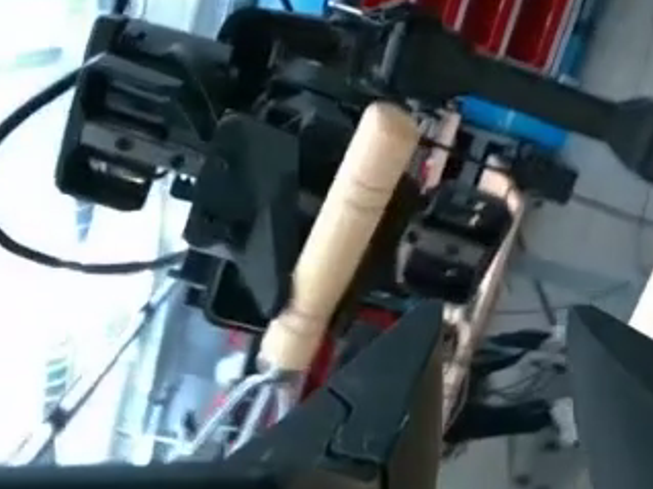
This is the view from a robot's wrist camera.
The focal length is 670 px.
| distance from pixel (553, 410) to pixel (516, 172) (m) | 1.35 |
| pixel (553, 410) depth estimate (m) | 3.04 |
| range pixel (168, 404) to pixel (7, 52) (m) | 2.60 |
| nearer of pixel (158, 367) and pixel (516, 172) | pixel (516, 172) |
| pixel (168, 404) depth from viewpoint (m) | 5.07 |
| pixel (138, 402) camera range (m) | 5.05 |
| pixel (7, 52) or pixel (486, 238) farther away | pixel (7, 52) |
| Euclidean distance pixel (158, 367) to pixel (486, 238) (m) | 5.00 |
